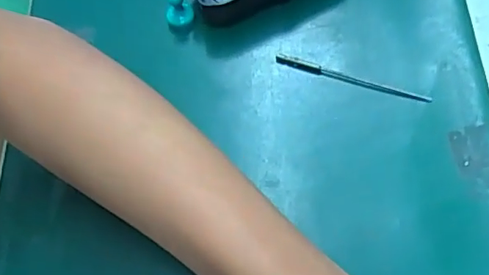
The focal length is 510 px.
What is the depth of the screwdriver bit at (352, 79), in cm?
31.7
